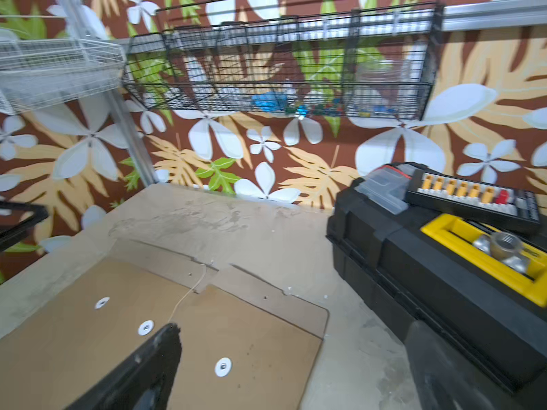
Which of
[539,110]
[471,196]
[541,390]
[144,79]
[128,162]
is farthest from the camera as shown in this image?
[128,162]

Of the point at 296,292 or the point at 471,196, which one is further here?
the point at 296,292

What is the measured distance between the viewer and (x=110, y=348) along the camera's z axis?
40.5 centimetres

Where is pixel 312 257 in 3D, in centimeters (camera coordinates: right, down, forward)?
(9.0, 10.8, 50.5)

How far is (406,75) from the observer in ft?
1.195

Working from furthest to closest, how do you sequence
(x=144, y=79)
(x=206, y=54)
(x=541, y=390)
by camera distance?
(x=144, y=79), (x=206, y=54), (x=541, y=390)

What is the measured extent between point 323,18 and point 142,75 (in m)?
0.525

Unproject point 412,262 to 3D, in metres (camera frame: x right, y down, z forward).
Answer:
(0.169, 0.065, 0.265)

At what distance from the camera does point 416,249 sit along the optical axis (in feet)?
0.866

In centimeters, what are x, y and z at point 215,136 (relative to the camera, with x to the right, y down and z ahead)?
(-16.6, -18.6, 69.0)

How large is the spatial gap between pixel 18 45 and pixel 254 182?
59.5 cm

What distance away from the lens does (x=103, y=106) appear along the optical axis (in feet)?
2.440

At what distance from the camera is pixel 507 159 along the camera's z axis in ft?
1.348

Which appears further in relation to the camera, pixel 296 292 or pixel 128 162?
pixel 128 162

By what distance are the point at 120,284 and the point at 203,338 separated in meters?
0.237

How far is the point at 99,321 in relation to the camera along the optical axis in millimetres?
449

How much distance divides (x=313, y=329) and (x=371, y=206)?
0.703ft

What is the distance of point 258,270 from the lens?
49.6 cm

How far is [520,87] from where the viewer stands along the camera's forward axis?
35.2 cm

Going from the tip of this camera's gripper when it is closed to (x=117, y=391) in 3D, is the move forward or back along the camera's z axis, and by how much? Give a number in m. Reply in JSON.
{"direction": "back", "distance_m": 0.028}

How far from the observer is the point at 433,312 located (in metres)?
0.260

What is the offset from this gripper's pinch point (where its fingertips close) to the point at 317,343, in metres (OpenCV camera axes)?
(0.064, 0.157, 0.269)

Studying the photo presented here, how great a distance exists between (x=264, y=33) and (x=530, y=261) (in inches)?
20.48

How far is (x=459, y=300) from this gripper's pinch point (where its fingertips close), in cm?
23.2

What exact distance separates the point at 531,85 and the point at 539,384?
0.419m

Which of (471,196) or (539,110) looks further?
(539,110)

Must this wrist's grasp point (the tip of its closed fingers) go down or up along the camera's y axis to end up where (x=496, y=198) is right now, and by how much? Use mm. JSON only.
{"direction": "up", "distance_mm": 58}
